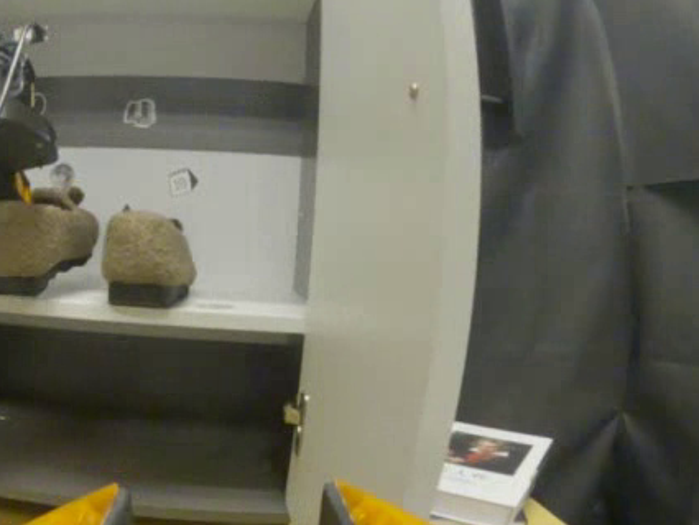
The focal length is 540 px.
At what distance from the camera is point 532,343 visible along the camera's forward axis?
1081 millimetres

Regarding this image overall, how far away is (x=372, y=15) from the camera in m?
0.300

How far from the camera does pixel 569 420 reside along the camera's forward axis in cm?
108.9

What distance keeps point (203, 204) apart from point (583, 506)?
3.880ft

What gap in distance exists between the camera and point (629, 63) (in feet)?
3.469

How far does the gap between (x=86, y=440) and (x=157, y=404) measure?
0.511 ft

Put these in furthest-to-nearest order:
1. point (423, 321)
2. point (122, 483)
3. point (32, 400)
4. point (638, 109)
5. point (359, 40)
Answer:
point (638, 109) → point (32, 400) → point (122, 483) → point (359, 40) → point (423, 321)

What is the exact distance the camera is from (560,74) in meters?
1.100

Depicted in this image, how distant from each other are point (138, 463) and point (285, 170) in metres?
0.462

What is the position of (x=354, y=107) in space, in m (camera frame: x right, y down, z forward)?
(0.007, -0.118, 0.343)

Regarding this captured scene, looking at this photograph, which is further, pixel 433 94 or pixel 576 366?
pixel 576 366

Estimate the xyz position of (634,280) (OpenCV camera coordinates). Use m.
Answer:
(0.667, 0.036, 1.089)

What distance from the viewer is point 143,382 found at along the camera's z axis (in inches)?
26.01

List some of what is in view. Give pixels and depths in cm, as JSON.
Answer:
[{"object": "shelf", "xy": [234, 311], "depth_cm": 43.5}, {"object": "resting shoe", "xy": [148, 254], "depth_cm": 38.4}, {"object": "held shoe", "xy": [32, 237], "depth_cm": 36.0}]

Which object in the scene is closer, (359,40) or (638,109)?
(359,40)

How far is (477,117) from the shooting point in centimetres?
20.5

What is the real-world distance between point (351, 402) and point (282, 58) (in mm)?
587

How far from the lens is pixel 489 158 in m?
1.072
